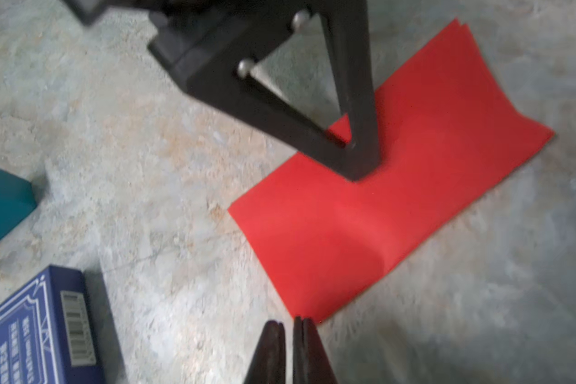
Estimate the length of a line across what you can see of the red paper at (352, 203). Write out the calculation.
True span ≈ 12.2 cm
Edges: (267, 273), (497, 85)
Span in pixels = sqrt((497 - 267)^2 + (273 - 85)^2) = 297 px
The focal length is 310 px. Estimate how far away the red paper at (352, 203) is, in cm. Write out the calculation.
Distance = focal length * true span / span in pixels = 310 * 12.2 / 297 = 12.7 cm
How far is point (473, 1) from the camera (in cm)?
15.4
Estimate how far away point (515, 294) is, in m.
0.101
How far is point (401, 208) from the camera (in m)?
0.122
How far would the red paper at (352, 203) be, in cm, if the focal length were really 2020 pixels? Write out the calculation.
Distance = focal length * true span / span in pixels = 2020 * 12.2 / 297 = 83.0 cm
